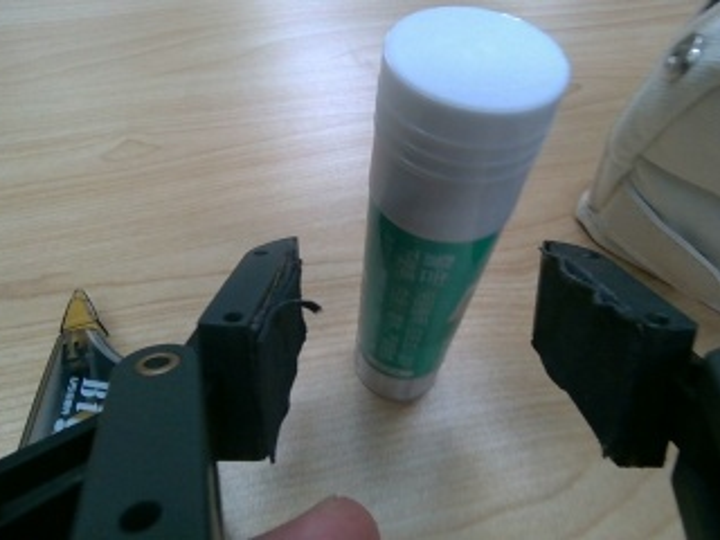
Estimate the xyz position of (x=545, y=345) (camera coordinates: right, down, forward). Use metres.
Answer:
(0.033, 0.013, 0.086)

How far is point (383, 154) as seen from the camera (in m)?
0.072

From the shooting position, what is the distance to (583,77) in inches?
9.14

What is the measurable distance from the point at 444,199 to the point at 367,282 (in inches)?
1.33

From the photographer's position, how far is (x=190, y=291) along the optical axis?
15.4 cm

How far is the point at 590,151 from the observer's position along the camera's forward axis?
0.201m

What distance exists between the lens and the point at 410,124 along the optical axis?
0.064 m

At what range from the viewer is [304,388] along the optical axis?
0.137m

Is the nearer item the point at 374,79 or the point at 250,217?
the point at 250,217

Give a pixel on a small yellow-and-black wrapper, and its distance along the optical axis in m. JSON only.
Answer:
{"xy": [68, 372], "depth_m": 0.122}

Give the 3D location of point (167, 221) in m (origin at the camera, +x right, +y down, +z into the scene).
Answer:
(-0.066, -0.017, 0.169)

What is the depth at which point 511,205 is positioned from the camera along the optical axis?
0.076 metres

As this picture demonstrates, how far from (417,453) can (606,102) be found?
185 millimetres

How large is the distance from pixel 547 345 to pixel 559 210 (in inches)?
4.35

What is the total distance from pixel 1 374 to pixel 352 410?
3.83 inches

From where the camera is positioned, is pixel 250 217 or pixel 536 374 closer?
pixel 536 374

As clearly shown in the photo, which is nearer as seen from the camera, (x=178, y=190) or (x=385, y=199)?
(x=385, y=199)

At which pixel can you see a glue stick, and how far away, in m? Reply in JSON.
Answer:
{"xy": [455, 196], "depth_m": 0.070}

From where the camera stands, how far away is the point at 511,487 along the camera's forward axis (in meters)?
0.124
